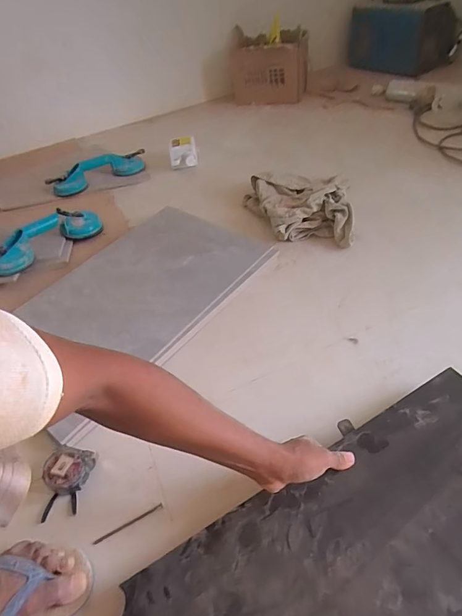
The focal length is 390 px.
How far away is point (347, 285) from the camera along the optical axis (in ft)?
2.789

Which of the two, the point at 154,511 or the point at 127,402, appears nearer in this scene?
the point at 127,402

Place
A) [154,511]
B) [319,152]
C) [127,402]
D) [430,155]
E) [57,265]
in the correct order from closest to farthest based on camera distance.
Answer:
[127,402] → [154,511] → [57,265] → [430,155] → [319,152]

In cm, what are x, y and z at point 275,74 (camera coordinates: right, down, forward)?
(17.7, -93.6, 158.0)

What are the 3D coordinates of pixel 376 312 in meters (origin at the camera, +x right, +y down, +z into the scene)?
(0.288, 0.009, 0.778)

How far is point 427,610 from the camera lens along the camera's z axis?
420 millimetres

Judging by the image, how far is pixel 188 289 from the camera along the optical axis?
86.8 cm

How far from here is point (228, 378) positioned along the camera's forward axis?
711 millimetres

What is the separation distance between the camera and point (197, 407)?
43.0cm

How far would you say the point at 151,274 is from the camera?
916 millimetres

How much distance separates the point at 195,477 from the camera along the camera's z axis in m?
0.603

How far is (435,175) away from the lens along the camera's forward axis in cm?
115.4

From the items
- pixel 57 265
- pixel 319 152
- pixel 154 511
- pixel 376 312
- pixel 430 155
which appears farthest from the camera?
pixel 319 152

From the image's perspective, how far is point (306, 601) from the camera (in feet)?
1.446

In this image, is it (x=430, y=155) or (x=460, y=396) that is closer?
(x=460, y=396)

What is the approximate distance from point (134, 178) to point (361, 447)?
1.172 metres

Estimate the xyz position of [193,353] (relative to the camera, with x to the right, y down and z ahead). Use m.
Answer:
(-0.072, 0.088, 0.755)

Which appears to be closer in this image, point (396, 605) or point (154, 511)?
point (396, 605)

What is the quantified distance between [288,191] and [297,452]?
2.574 ft

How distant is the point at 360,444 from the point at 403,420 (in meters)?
0.077

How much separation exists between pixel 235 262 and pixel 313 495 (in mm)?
539

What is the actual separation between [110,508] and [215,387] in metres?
0.247

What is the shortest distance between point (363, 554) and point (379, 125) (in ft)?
4.547
